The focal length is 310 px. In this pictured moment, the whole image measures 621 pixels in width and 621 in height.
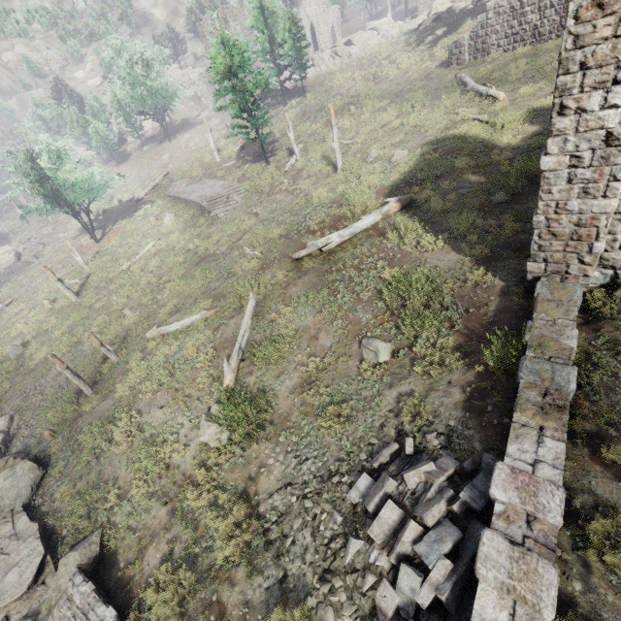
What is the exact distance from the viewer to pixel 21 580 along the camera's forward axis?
7996 millimetres

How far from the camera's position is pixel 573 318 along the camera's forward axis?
6.71m

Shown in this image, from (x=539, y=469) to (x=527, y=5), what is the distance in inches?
1068

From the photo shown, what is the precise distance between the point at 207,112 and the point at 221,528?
7331 cm

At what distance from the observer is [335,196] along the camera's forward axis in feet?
54.5

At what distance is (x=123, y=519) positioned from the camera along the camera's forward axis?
28.3 ft

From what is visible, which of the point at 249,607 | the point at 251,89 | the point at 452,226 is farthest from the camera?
the point at 251,89

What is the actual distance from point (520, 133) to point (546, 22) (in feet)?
38.7

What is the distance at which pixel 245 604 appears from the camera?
586 cm

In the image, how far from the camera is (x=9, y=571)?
8.29 meters

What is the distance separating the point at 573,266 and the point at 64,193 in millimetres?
37900

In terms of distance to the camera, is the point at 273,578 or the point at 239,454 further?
the point at 239,454

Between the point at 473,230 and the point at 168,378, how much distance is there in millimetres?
12238

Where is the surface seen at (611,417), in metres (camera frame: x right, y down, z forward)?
(5.36, 1.91, 5.52)

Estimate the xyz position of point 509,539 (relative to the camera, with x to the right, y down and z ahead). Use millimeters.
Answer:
(2807, 3231, 4371)

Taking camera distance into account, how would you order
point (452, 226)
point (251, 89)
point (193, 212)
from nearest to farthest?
point (452, 226) < point (251, 89) < point (193, 212)

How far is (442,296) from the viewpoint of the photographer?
9461 mm

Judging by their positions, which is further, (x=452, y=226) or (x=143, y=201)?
(x=143, y=201)

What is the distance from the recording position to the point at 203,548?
713 cm

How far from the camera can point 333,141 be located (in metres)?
19.1

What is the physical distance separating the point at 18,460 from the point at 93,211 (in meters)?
42.5

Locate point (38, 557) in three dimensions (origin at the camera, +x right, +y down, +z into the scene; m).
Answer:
(-7.30, 6.62, 8.33)
